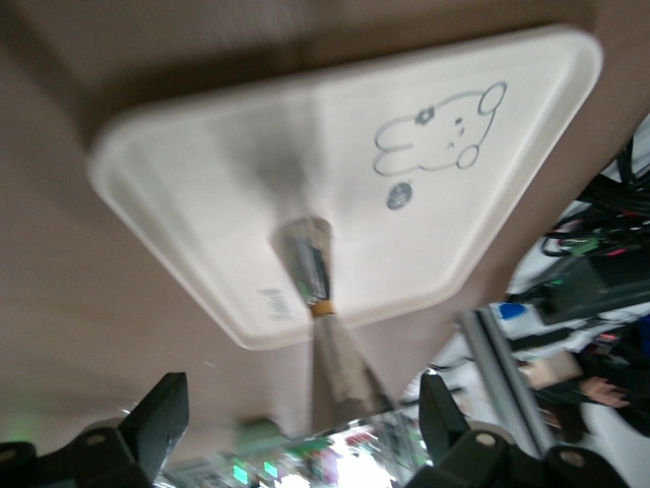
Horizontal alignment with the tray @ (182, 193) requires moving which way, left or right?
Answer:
Left.
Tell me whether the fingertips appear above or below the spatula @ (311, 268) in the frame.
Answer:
Below.
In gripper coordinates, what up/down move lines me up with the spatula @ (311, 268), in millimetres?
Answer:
Up: 43 millimetres.
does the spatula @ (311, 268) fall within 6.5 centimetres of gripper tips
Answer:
No.
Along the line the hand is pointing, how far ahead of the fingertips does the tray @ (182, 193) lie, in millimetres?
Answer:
35 millimetres.
